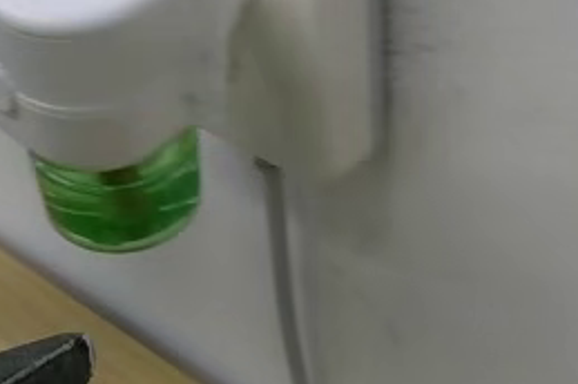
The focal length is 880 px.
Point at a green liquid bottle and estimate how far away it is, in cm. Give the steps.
Pixel: (126, 210)
Edge pixels: (47, 211), (198, 184)
Span in the image = √((198 − 47)² + (211 − 184)²) = 153 px
Physical span ≈ 4.0 cm
Depth = focal length × physical span ÷ span in the image = 880 × 4.0 ÷ 153 = 23.0 cm
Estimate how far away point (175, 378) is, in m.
0.46
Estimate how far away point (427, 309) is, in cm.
31.1
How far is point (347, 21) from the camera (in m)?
0.23
